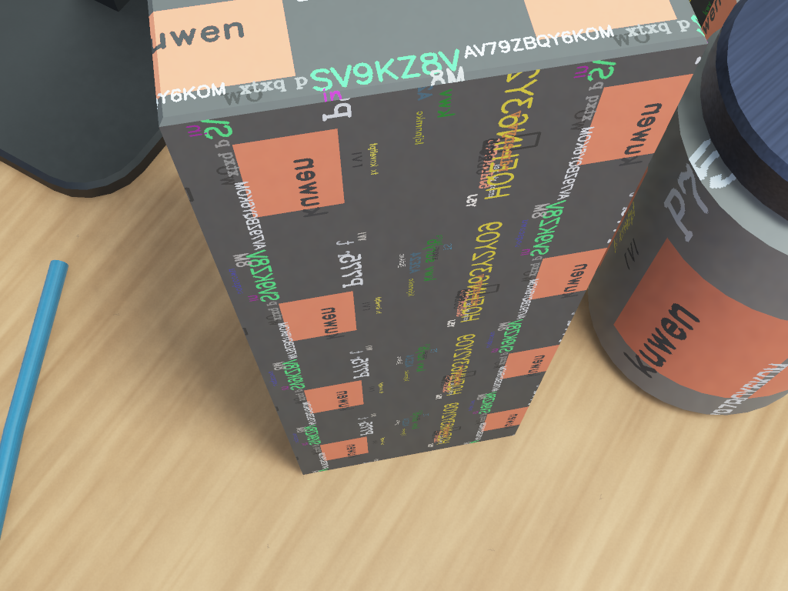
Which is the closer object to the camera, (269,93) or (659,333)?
(269,93)

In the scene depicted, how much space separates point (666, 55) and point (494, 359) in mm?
115

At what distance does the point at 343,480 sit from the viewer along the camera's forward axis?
292 mm

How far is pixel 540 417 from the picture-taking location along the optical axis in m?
0.302

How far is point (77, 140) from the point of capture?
0.339m

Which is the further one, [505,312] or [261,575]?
[261,575]

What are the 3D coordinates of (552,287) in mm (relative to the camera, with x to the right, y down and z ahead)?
(35, -2, 184)

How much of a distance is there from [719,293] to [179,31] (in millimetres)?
166

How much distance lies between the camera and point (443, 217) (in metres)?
0.147

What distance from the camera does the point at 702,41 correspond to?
11.6 centimetres

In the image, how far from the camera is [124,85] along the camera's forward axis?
0.351 metres

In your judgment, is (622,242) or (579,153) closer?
(579,153)

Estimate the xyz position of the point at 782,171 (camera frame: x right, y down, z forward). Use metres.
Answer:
(0.086, -0.028, 0.188)

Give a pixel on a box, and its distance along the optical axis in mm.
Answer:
(412, 193), 138 mm

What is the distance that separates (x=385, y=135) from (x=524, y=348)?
0.108 metres

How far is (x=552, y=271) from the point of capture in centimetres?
17.6

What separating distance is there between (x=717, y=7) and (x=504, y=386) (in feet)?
0.547

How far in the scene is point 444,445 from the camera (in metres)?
0.293
